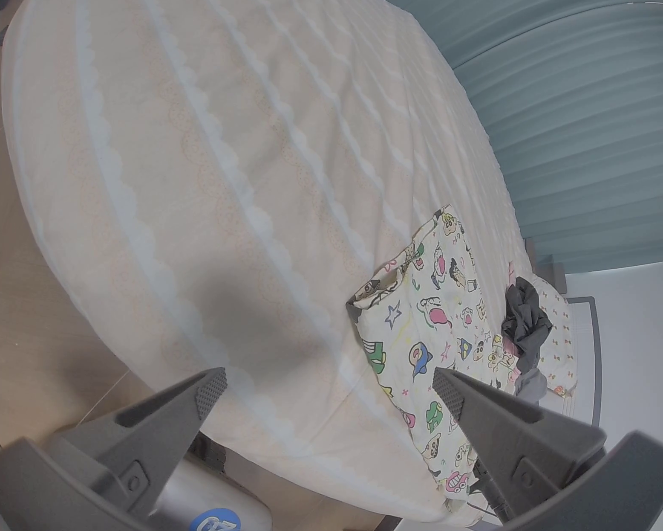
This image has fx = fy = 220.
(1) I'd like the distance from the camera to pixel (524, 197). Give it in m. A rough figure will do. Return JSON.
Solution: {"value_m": 1.18}
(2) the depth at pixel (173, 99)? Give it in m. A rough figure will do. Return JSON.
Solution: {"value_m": 0.12}
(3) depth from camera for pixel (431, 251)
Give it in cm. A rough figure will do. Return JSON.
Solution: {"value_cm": 30}
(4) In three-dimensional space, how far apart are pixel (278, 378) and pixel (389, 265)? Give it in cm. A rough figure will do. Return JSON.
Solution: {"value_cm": 15}
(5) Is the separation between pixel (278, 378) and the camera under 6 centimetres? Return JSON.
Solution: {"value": false}
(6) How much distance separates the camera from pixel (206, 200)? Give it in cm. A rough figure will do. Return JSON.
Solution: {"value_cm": 14}
